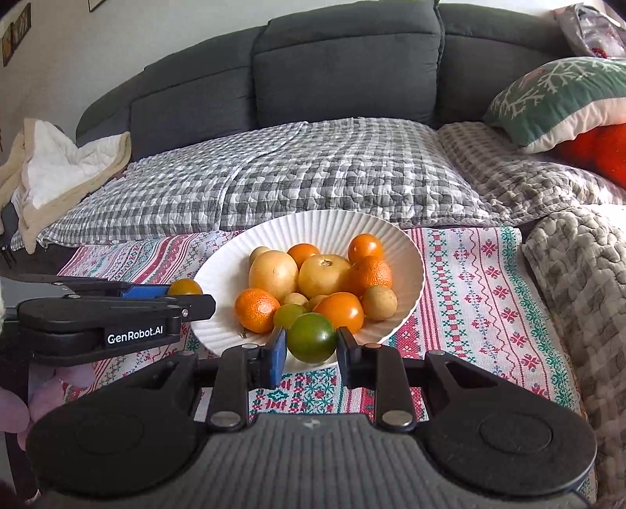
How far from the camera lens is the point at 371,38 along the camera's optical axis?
24.13 inches

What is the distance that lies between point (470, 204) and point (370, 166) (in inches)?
5.90

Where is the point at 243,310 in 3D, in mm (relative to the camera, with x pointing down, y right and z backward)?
(34, -51, -218)

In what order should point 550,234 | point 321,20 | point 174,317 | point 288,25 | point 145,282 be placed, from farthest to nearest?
1. point 288,25
2. point 321,20
3. point 145,282
4. point 550,234
5. point 174,317

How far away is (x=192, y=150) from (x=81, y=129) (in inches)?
39.83

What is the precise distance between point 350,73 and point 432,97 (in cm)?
23.5

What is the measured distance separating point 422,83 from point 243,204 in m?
0.61

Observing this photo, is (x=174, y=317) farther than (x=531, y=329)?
No

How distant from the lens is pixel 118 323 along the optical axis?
10.4 centimetres

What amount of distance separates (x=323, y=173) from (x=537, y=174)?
299 mm

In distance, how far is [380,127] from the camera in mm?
628

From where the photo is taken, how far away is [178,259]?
0.38 m

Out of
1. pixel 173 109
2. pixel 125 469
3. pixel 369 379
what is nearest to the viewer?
pixel 125 469

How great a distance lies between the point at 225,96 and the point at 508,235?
3.034 ft

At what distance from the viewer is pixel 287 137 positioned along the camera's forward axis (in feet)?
2.15

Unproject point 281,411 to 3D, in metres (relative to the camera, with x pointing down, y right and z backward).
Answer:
(0.104, -0.021, -0.189)

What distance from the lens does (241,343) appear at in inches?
8.39

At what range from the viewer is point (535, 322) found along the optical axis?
19.4cm

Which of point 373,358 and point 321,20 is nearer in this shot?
point 373,358

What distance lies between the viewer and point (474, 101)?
59.4 cm

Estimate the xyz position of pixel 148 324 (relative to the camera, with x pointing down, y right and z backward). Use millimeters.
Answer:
(28, -77, -121)

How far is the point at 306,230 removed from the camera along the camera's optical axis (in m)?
0.33
